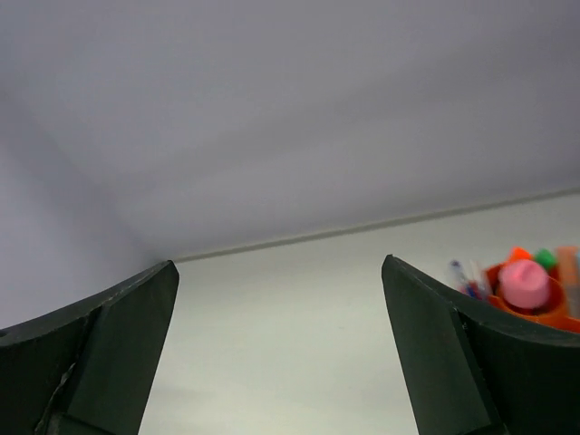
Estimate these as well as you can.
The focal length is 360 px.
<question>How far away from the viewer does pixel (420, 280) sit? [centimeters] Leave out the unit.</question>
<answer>11.3</answer>
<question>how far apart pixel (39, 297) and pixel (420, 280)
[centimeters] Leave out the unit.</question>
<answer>94.1</answer>
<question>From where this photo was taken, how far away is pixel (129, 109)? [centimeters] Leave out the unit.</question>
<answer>77.2</answer>
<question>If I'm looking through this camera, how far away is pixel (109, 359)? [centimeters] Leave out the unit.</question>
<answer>9.4</answer>
